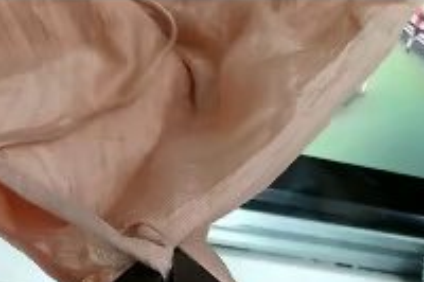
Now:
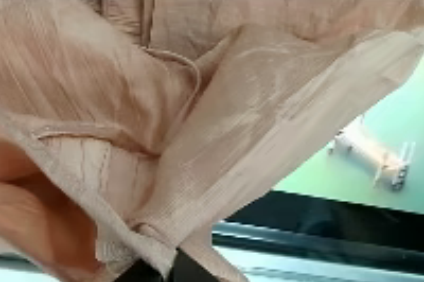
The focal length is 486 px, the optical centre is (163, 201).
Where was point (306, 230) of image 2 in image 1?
[288, 189]
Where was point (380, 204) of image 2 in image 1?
[361, 164]
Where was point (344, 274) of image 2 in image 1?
[324, 233]
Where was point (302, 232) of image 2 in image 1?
[284, 191]
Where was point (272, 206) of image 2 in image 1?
hidden
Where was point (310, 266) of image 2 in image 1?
[291, 225]
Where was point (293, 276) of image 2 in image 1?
[274, 235]
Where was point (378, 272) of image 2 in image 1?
[357, 232]
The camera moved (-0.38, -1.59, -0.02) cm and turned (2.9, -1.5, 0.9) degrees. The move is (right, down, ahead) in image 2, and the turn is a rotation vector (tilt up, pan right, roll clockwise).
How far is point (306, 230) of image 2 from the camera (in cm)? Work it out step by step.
Match in image 1: (288, 189)
Lens distortion: small
With the camera's turn undone = (288, 189) rotated by (-2.9, 1.5, -0.9) degrees = (302, 212)
Parallax in y = 212 - 230 = -18 px
Pixels from centre = 212 - 201 = 11 px
Depth = (focal length × move down - pixels from centre × move ahead) / parallax = (486 × (-1.59) - 11 × (-0.02)) / (-18) = (-772.74 - (-0.22)) / (-18) = -772.52 / (-18) = 42.9 cm
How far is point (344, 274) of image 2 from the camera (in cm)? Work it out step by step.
Match in image 1: (324, 233)
Lens distortion: small
With the camera's turn undone = (324, 233) rotated by (-2.9, 1.5, -0.9) degrees = (340, 256)
Parallax in y = 256 - 274 = -18 px
Pixels from centre = 256 - 201 = 55 px
Depth = (focal length × move down - pixels from centre × move ahead) / parallax = (486 × (-1.59) - 55 × (-0.02)) / (-18) = (-772.74 - (-1.1)) / (-18) = -771.64 / (-18) = 42.9 cm
